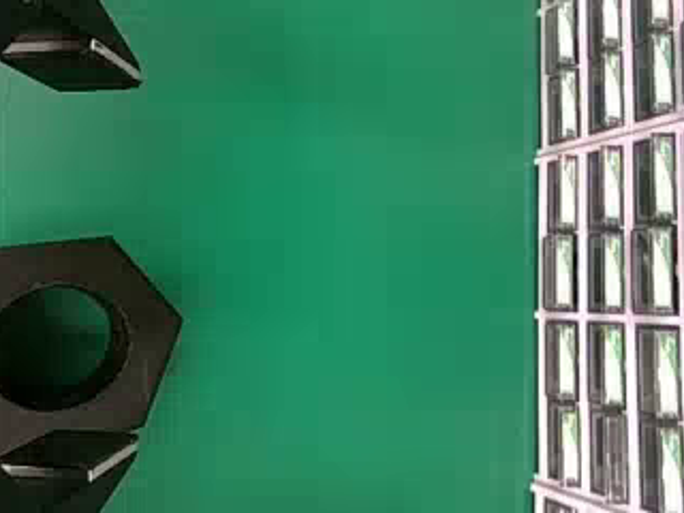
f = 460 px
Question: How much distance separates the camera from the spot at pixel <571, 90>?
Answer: 44.9 cm

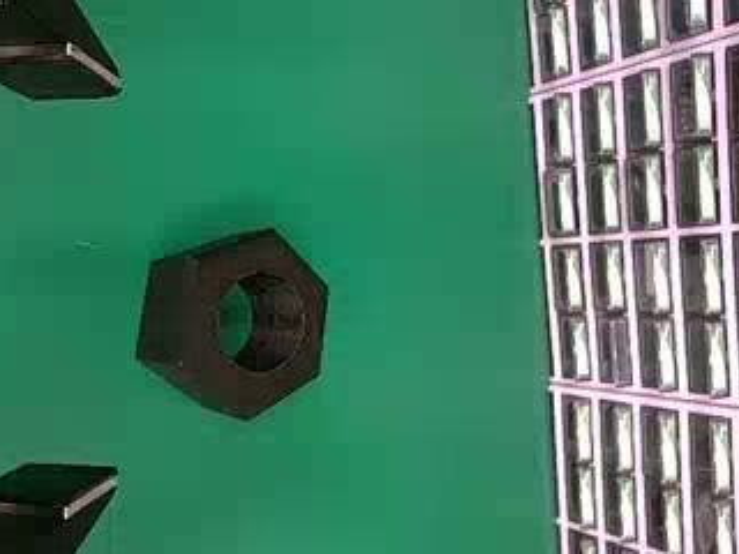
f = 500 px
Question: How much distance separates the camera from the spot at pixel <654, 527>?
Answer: 51.2 cm

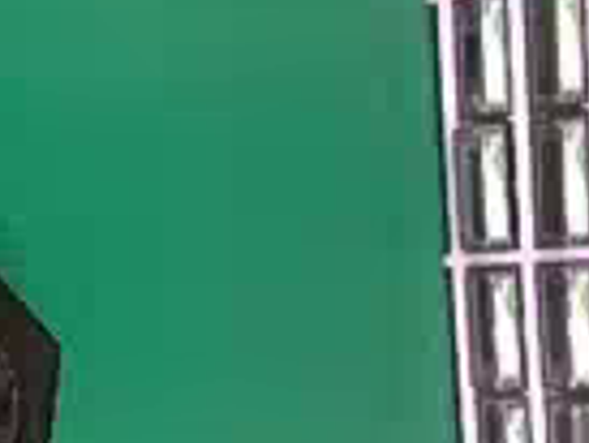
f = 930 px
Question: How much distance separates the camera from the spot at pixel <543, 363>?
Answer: 56.9 cm

